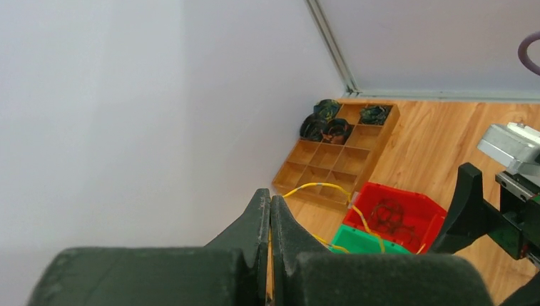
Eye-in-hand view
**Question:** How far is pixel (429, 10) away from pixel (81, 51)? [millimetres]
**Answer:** about 792 millimeters

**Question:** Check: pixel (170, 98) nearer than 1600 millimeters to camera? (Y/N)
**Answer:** Y

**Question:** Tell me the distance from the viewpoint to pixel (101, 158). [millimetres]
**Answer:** about 613 millimeters

